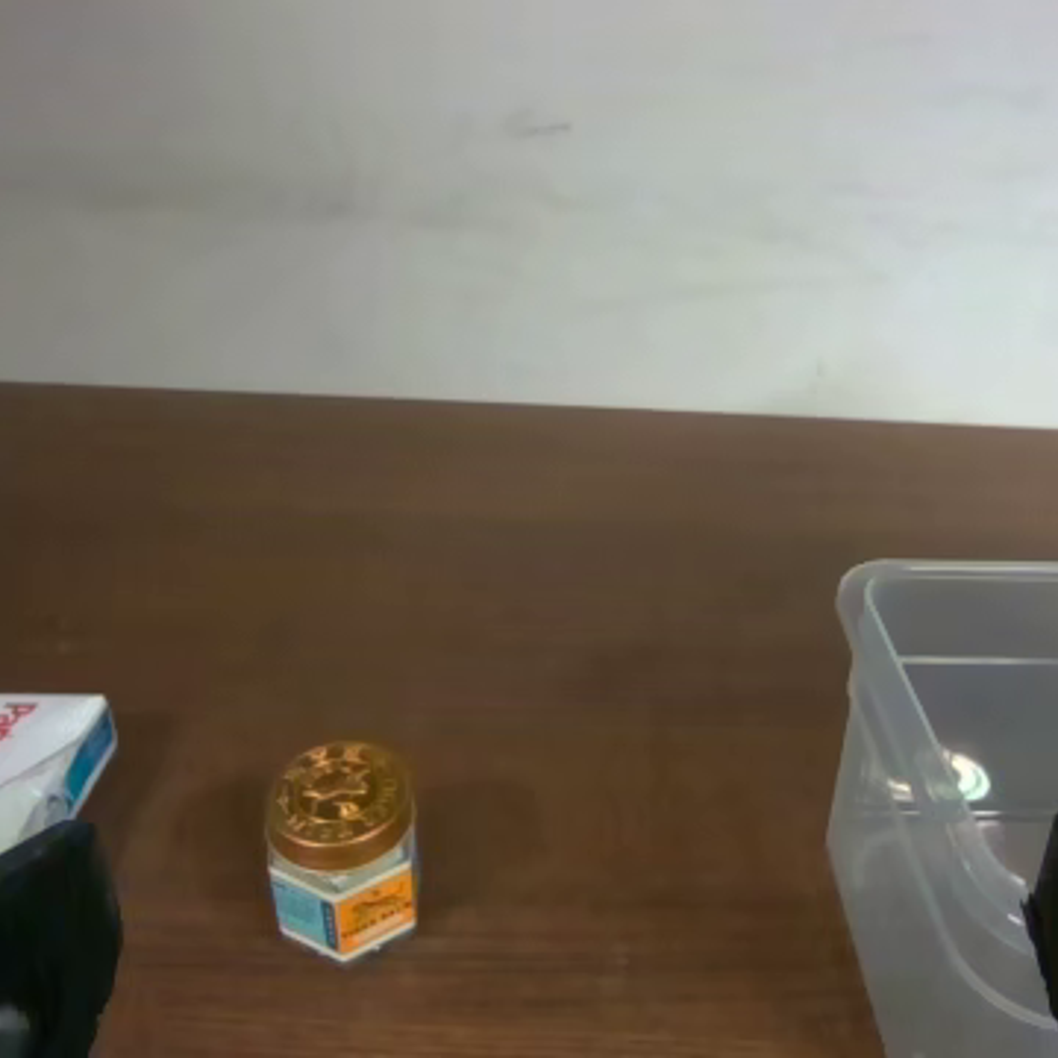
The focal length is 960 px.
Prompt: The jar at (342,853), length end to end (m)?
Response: Around 0.061 m.

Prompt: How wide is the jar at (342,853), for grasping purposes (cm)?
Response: Around 3.8 cm.

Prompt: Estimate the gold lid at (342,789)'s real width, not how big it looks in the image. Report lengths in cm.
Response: Around 3.9 cm.

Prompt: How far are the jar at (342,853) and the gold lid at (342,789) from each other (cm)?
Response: Around 1.9 cm.

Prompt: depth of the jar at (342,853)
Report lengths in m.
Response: Around 0.251 m.

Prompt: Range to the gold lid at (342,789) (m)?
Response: Around 0.263 m.

